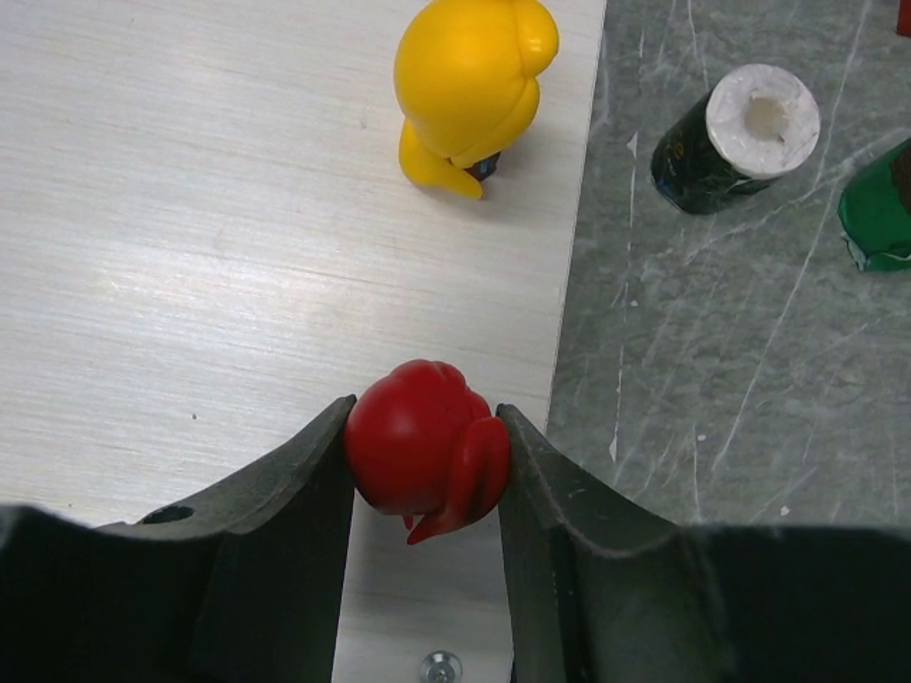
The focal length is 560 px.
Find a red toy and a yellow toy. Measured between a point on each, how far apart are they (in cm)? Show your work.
Red toy: pixel (424, 444), depth ≈ 11.5 cm
Yellow toy: pixel (473, 56), depth ≈ 12.1 cm
Difference across the image ≈ 8.4 cm
Depth difference = 12.1 − 11.5 = 0.6 cm
Total distance = √(difference across the image² + depth difference²) = √(8.4² + 0.6²) = 8.4 cm
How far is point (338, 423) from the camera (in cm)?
12.2
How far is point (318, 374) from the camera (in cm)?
16.1
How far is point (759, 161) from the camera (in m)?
0.454
